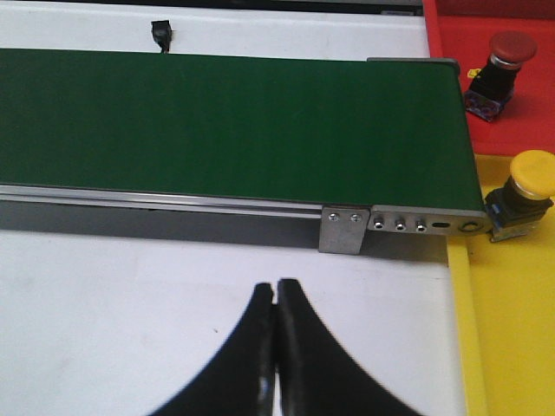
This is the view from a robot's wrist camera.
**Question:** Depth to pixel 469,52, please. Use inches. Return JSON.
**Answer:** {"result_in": 18.2}

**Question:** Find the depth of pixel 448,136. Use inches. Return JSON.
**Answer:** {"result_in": 12.4}

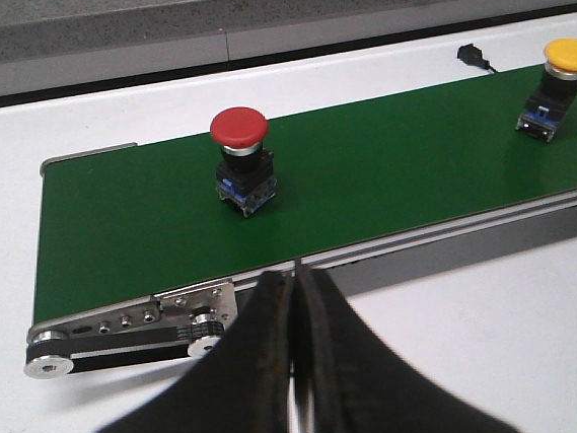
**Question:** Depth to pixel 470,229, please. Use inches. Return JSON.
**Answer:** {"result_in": 15.0}

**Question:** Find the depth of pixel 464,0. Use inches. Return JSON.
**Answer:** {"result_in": 24.8}

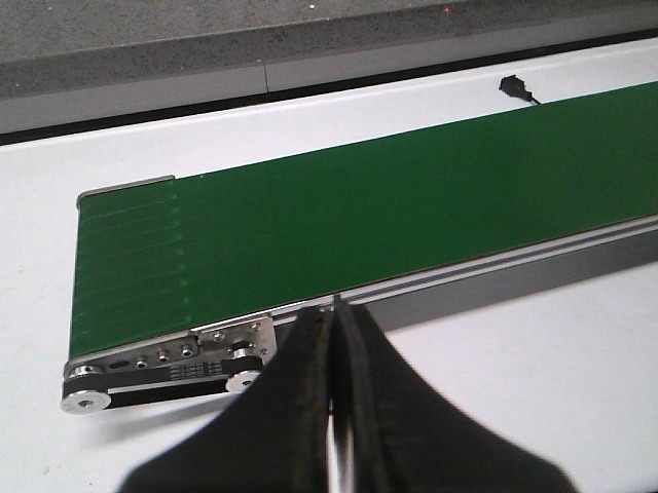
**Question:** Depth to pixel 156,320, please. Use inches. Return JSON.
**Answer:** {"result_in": 13.3}

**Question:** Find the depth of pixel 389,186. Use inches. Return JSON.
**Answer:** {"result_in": 16.6}

